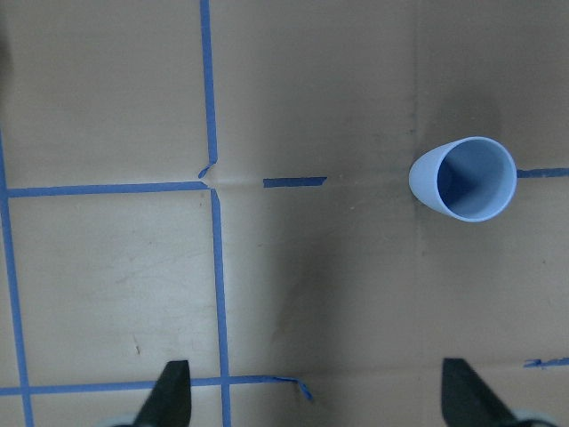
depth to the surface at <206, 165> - 479mm
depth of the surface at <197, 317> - 501mm
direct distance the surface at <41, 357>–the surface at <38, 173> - 225mm
